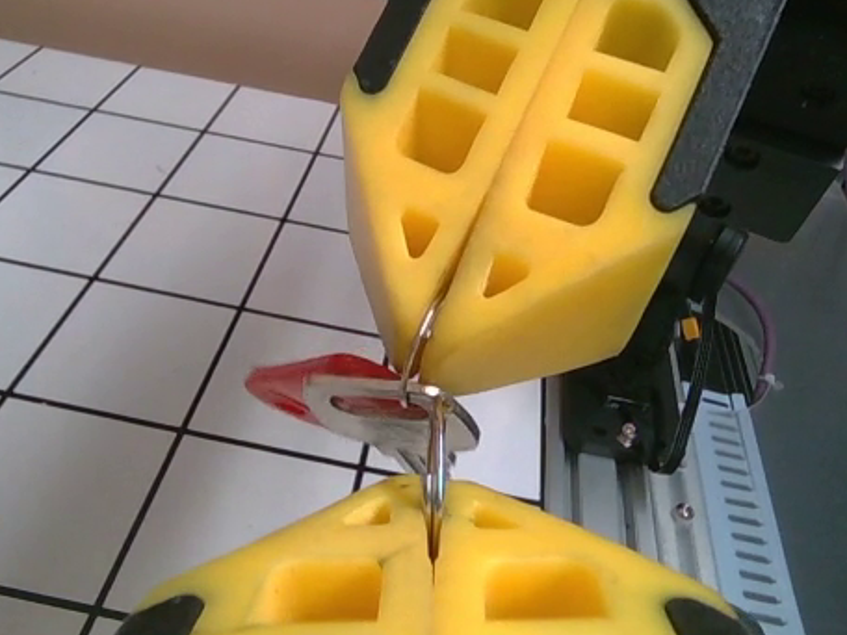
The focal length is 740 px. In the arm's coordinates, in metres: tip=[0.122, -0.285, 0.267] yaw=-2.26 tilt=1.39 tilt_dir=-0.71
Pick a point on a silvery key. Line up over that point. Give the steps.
Silvery key: pixel (392, 403)
Spot straight below the gripper: (427, 518)
Gap right in the picture ≈ -0.005 m
Gap up in the picture ≈ 0.014 m
Picture right, in the arm's axes = (cos(yaw), sin(yaw)) = (cos(-2.26), sin(-2.26)) = (-0.636, -0.772)
Picture up, in the arm's axes = (-sin(yaw), cos(yaw)) = (0.772, -0.636)
Move = gap right * picture right + gap up * picture up = -0.005 * (-0.636, -0.772) + 0.014 * (0.772, -0.636) = (0.014, -0.005) m
Goal = tip + move = (0.122, -0.285) + (0.014, -0.005) = (0.136, -0.290) m
Distance to move = sqrt(0.014^2 + (-0.005)^2) = 0.015 m
Lined up to begin with (within 0.02 m)? 0.015 < 0.02, so yes
